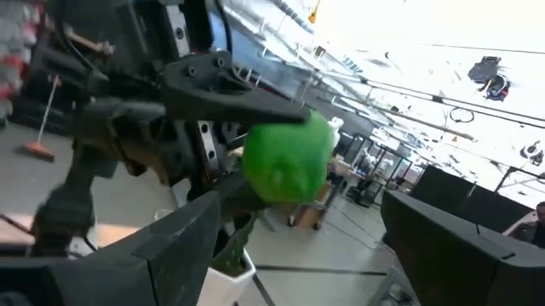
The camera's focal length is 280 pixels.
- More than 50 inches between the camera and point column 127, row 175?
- yes
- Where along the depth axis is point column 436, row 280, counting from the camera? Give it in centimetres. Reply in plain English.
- Looking through the camera, point column 436, row 280 is about 7.6 centimetres away.
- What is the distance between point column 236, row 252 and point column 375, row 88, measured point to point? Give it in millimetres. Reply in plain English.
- In the real scene, point column 236, row 252 and point column 375, row 88 are separated by 5220 millimetres, point to point.
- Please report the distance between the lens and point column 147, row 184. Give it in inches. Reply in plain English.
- The estimated depth of point column 147, row 184 from the camera is 114.9 inches.
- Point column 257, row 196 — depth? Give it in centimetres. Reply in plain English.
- Point column 257, row 196 has a depth from the camera of 17.7 centimetres.
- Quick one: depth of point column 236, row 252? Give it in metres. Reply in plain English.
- Point column 236, row 252 sits 0.567 metres from the camera.
